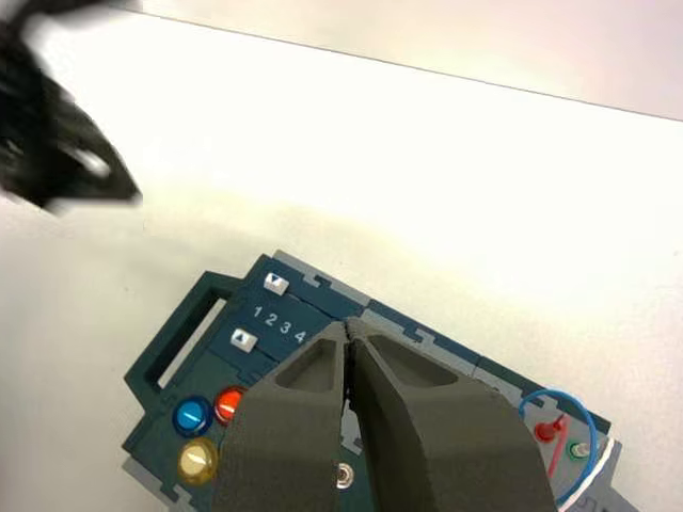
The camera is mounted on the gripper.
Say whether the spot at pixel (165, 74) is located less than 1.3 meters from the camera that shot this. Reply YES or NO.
YES
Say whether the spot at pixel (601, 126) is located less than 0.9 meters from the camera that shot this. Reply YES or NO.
YES
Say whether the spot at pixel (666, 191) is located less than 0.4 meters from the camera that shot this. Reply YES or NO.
NO
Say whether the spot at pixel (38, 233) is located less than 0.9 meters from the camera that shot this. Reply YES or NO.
YES
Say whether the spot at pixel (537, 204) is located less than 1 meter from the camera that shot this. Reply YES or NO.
YES
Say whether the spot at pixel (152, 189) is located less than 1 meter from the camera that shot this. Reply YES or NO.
YES
